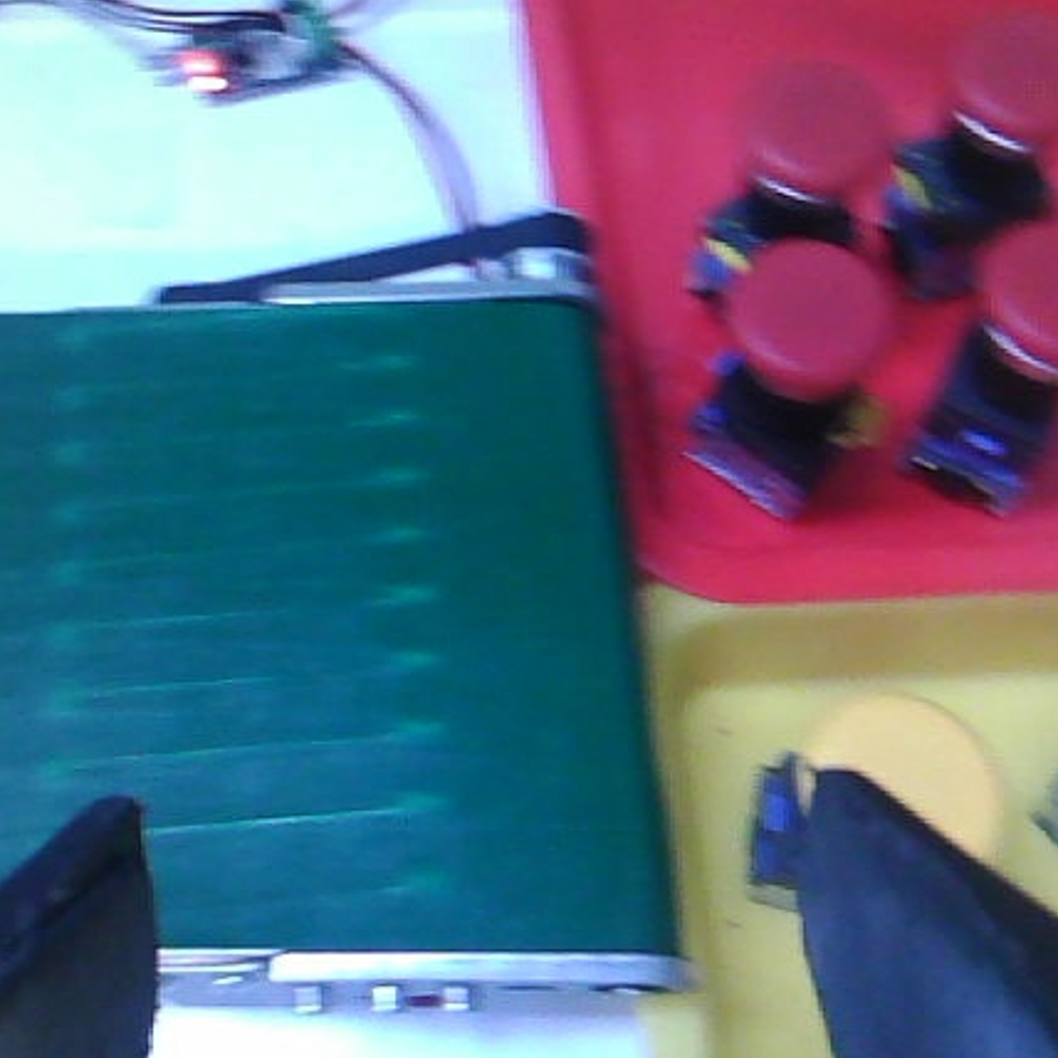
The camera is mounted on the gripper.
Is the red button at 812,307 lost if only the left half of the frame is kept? yes
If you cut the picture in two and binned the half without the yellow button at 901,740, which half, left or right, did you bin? left
